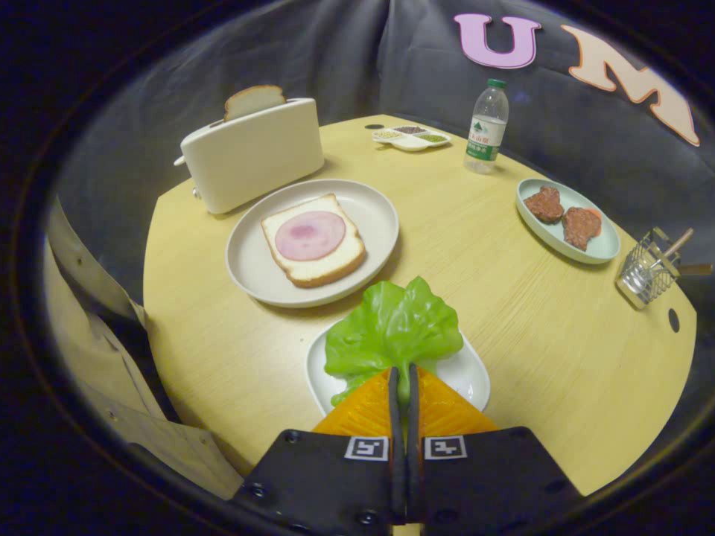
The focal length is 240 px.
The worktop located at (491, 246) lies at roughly 27.6 centimetres from the camera.
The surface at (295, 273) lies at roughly 24.5 centimetres from the camera.
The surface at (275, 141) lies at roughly 30.3 centimetres from the camera.
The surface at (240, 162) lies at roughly 29.7 centimetres from the camera.
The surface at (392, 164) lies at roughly 42.0 centimetres from the camera.
